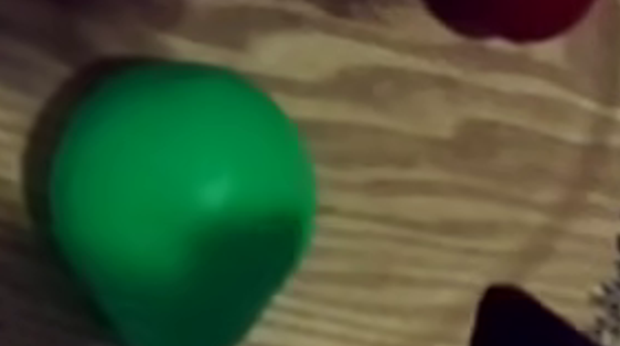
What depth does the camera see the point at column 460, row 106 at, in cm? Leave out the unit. 28
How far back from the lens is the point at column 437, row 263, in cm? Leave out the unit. 28
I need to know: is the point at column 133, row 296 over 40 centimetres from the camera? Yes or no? no
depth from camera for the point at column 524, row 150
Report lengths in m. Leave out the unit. 0.29
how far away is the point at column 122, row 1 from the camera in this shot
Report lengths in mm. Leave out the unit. 242
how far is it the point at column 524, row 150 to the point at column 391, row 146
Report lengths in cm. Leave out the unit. 5
